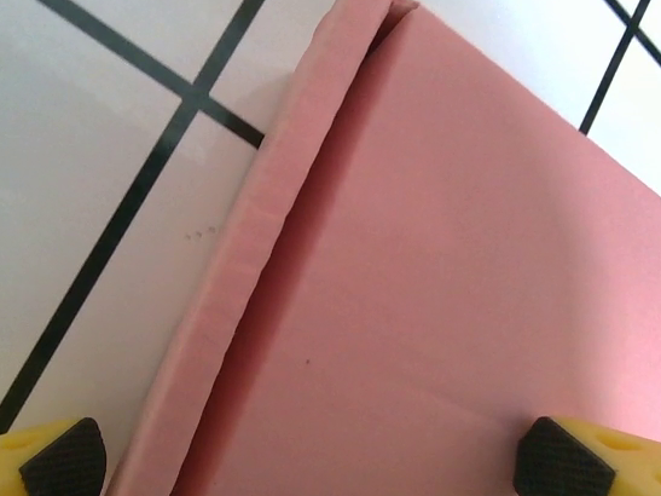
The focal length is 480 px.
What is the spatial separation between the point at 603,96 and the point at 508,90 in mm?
68

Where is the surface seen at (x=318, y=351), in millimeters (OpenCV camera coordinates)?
(-2, 19, 88)

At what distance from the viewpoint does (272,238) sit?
0.09 m

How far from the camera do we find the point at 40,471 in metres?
0.07

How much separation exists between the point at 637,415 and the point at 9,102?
15.6 centimetres

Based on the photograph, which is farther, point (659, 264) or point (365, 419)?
point (659, 264)

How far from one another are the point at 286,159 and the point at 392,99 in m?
0.02

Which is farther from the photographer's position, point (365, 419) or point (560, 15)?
point (560, 15)

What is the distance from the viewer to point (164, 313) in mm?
101

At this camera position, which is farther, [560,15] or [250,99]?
[560,15]

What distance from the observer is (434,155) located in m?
0.10

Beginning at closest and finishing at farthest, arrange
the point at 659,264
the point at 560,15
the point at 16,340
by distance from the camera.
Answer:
1. the point at 16,340
2. the point at 659,264
3. the point at 560,15

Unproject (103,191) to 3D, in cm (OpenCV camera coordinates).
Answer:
(-4.6, -1.1, 9.6)

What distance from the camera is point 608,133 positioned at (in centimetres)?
15.5

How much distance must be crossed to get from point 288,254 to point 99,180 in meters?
0.04

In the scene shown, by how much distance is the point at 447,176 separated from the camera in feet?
0.32

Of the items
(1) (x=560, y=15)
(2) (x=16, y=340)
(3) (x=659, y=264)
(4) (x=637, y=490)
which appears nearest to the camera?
(4) (x=637, y=490)

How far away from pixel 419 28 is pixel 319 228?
45mm

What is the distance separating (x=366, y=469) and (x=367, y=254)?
42 millimetres

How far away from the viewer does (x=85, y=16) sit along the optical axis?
0.307 feet

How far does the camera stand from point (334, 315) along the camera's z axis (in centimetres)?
8.9

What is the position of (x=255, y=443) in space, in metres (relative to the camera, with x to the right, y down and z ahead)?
(-0.013, 0.035, 0.083)

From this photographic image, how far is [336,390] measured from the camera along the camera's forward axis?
0.09 meters
